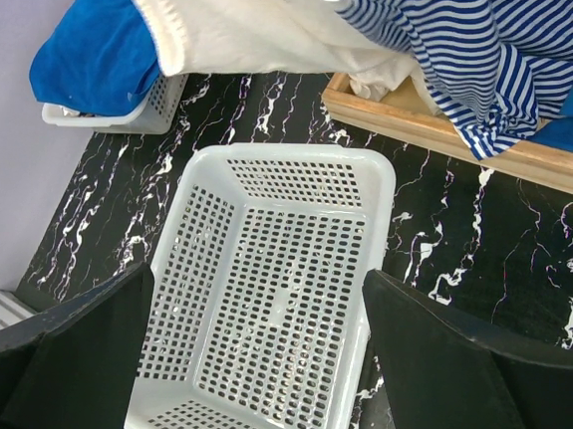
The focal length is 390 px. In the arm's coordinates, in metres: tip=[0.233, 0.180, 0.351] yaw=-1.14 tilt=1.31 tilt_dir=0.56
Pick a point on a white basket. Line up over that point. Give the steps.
White basket: pixel (272, 239)
Going straight down, the gripper lands at: (395, 354)
Error right in the image ≈ -0.138 m
Error up in the image ≈ 0.158 m
Image right, in the arm's axes = (cos(yaw), sin(yaw)) = (cos(-1.14), sin(-1.14)) = (0.418, -0.909)
Image up, in the arm's axes = (-sin(yaw), cos(yaw)) = (0.909, 0.418)
Move = error right × image right + error up × image up = -0.138 × (0.418, -0.909) + 0.158 × (0.909, 0.418) = (0.086, 0.191) m
Goal = tip + move = (0.233, 0.180) + (0.086, 0.191) = (0.319, 0.371) m
Distance to move = √(0.086² + 0.191²) = 0.209 m
Lined up to begin with (within 0.02 m)? 0.209 ≥ 0.02, so no
